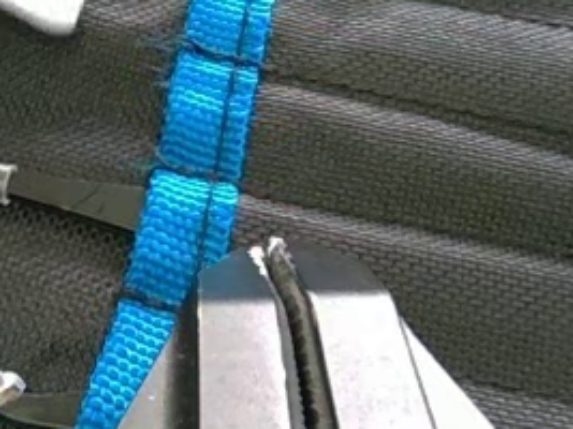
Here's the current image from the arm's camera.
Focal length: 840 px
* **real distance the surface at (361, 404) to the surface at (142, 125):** 2.6 inches
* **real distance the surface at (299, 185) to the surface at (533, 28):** 2.0 inches
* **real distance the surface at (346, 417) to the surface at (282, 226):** 2.0 inches
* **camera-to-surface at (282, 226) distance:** 4.5 inches
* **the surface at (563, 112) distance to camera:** 5.2 inches
